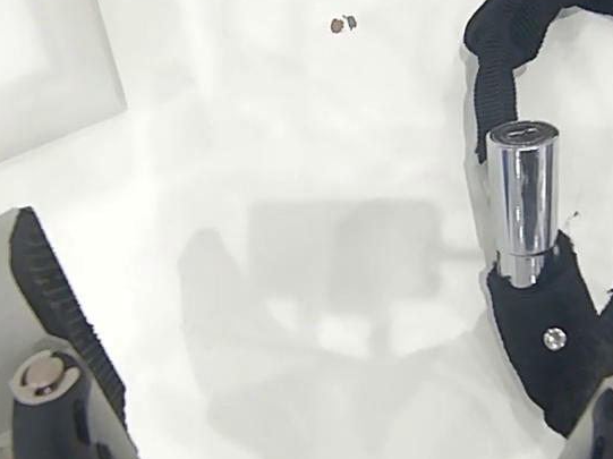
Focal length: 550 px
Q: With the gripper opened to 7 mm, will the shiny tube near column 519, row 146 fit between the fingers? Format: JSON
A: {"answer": false}
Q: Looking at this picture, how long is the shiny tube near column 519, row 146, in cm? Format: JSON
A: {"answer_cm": 4.7}
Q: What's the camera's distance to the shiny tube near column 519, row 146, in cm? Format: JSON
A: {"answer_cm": 14.0}
